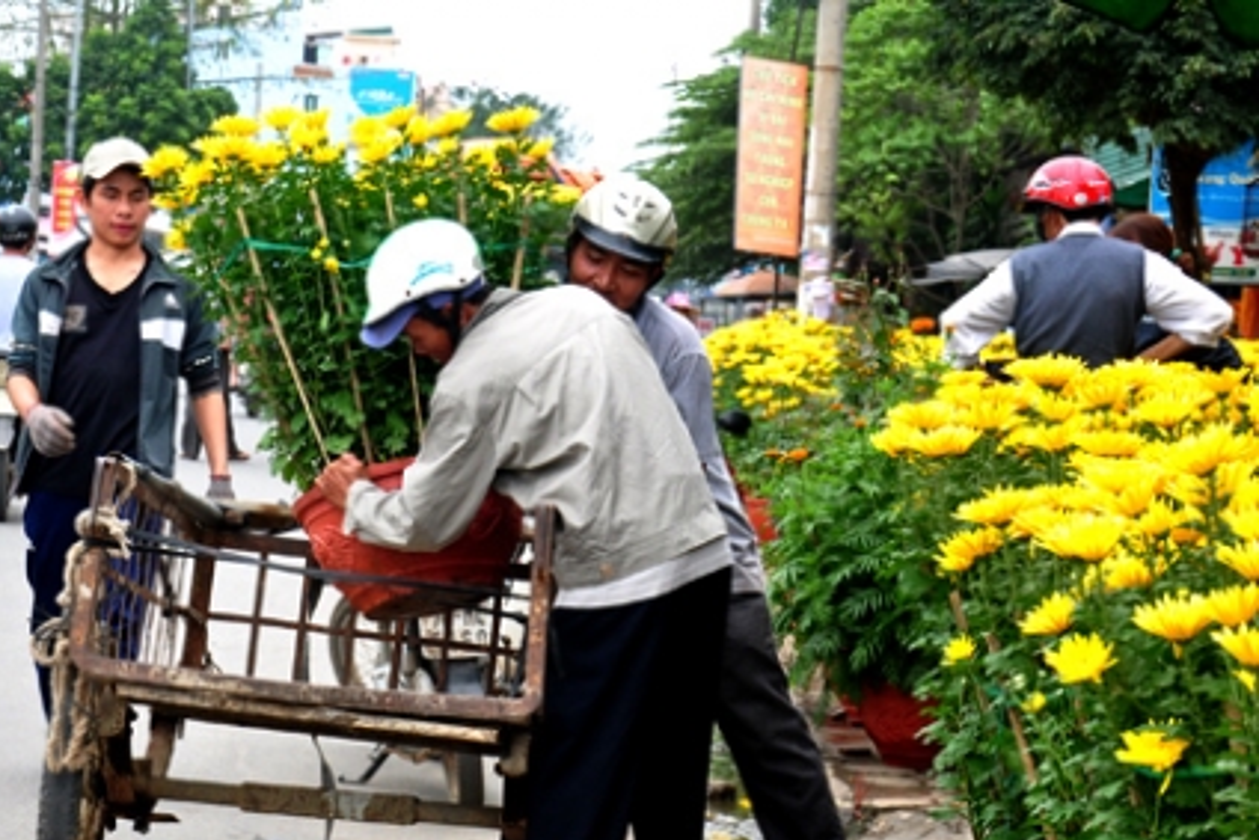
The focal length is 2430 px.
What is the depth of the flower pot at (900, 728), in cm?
825.0
